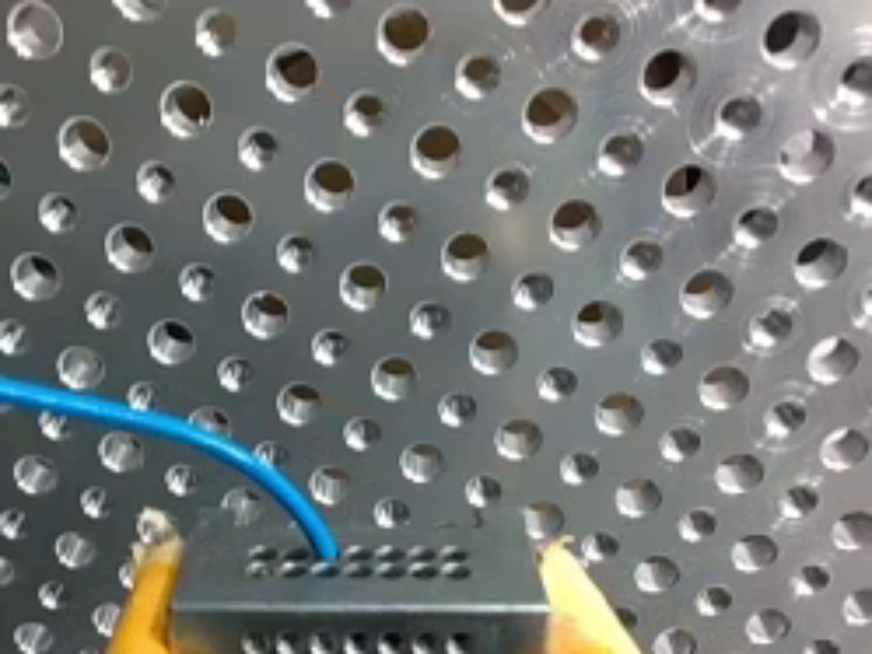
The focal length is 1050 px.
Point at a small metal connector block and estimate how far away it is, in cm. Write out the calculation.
Pixel: (404, 617)
Edge pixels: (173, 603), (548, 603)
Span in pixels = 548 - 173 = 375 px
Real span ~ 4.0 cm
Depth = focal length * real span / span in pixels = 1050 * 4.0 / 375 = 11.2 cm
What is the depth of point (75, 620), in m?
0.243
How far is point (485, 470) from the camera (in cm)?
21.7
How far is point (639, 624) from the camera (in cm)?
23.3
